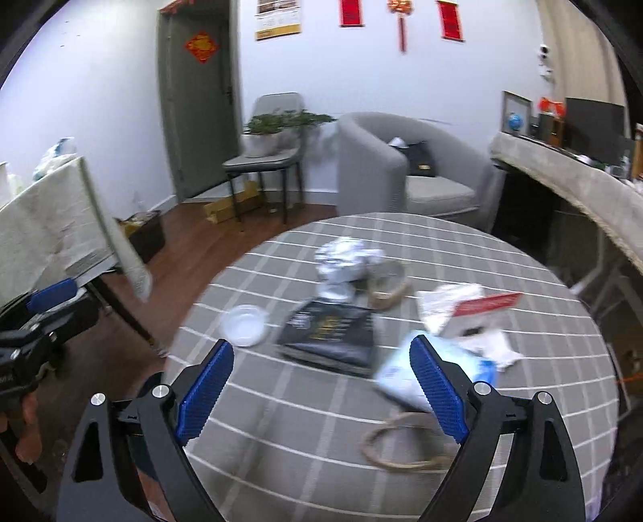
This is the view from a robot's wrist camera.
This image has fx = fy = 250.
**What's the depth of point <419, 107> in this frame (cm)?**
Depth: 119.0 centimetres.

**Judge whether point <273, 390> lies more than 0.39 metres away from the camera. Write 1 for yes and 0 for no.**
0

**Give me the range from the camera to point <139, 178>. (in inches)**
It's 60.8 inches away.

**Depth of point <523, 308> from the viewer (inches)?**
I'd estimate 8.0 inches.

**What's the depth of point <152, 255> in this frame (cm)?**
It's about 130.0 centimetres away.

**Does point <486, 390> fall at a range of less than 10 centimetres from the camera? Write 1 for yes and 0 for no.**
1

